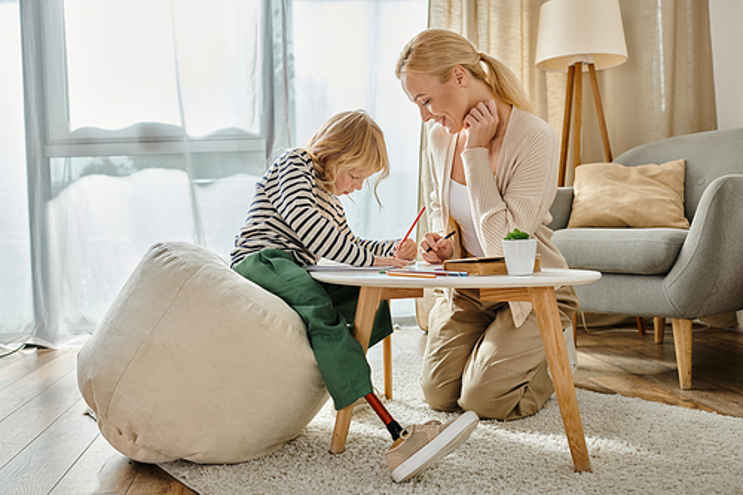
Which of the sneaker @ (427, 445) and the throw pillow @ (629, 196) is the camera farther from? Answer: It's the throw pillow.
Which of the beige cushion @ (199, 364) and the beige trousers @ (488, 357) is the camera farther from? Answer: It's the beige trousers.
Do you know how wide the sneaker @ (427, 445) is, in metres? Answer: Something like 0.088 m.
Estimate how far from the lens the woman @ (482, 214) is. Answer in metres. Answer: 2.146 m, roughly.
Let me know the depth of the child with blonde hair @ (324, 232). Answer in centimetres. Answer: About 207.4 cm.
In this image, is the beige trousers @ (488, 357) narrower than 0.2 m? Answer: No
